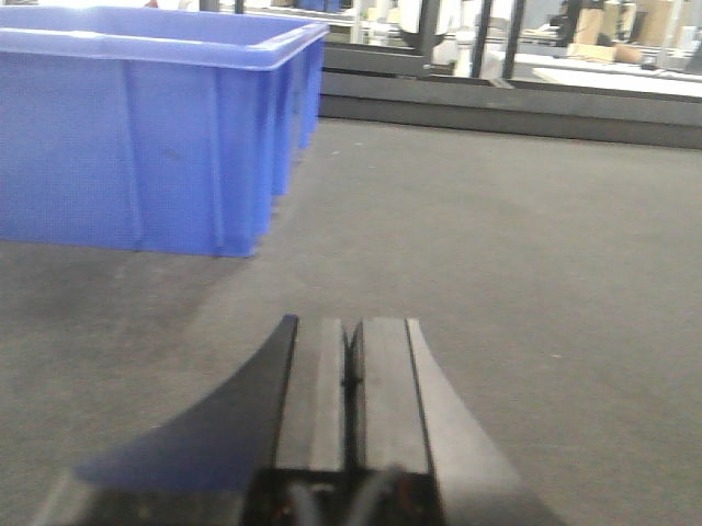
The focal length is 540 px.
Compare pixel x=236, y=472 with pixel x=170, y=289: which one is closer to the camera?

pixel x=236, y=472

please estimate depth for pixel x=550, y=338
I need it in m.

0.380

Pixel x=483, y=174 farther than pixel x=477, y=366 by, in m?

0.402

Which of these is closer to the viewer: pixel x=43, y=106 or pixel x=179, y=424?

pixel x=179, y=424

dist pixel x=170, y=289 to pixel x=179, y=424, in m?

0.339

